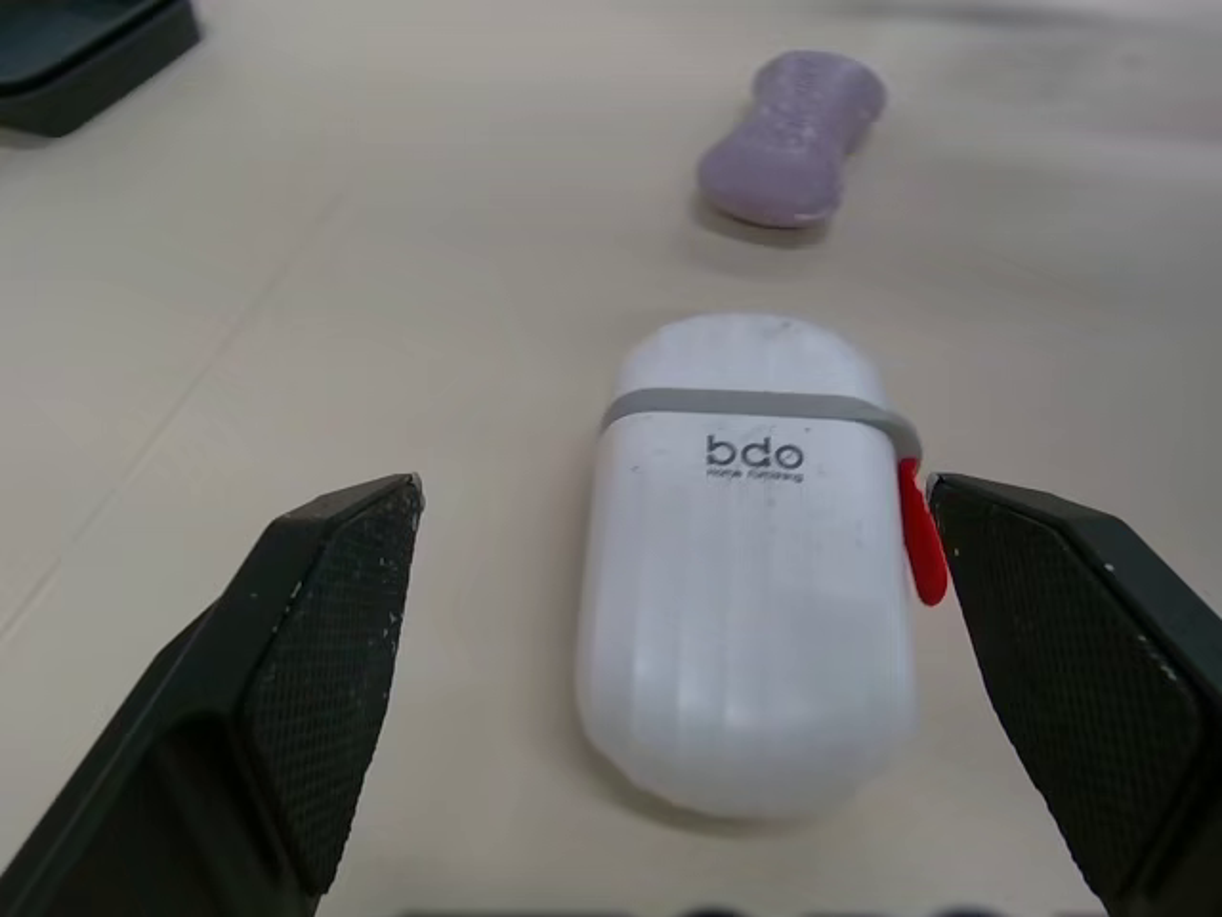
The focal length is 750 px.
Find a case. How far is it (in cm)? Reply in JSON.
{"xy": [749, 549], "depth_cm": 13.3}
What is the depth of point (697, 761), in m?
0.120
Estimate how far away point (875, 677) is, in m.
0.120
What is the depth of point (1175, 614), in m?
0.063
